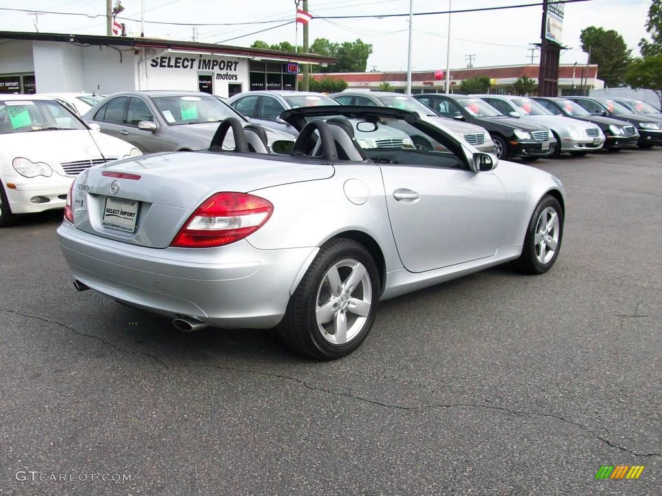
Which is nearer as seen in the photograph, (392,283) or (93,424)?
(93,424)

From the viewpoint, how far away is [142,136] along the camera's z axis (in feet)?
30.8

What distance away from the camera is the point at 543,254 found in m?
5.37

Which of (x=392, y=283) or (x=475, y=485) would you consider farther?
(x=392, y=283)

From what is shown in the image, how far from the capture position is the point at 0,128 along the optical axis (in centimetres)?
743

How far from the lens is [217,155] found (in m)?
4.01

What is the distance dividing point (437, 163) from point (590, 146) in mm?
13143

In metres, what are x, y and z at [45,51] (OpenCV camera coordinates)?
(-11.50, -7.90, 25.41)

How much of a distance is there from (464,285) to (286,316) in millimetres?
2196

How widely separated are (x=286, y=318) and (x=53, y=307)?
2047 mm

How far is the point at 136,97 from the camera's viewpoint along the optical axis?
31.9ft

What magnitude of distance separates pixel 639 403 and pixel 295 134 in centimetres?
793

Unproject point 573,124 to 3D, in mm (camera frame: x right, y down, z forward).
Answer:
(6285, -3189, 16328)

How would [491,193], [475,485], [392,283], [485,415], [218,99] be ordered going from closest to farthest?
[475,485]
[485,415]
[392,283]
[491,193]
[218,99]

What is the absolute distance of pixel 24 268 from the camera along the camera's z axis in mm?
5453

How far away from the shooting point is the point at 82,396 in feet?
10.2

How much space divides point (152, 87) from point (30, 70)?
537cm

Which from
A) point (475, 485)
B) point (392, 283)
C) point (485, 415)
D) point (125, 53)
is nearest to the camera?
point (475, 485)

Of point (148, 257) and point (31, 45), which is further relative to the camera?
point (31, 45)

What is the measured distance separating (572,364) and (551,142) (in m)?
12.6

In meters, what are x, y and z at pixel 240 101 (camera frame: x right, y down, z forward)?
(-1.83, -2.95, 12.69)

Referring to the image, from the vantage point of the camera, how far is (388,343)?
3.84 metres

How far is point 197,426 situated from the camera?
2.85m
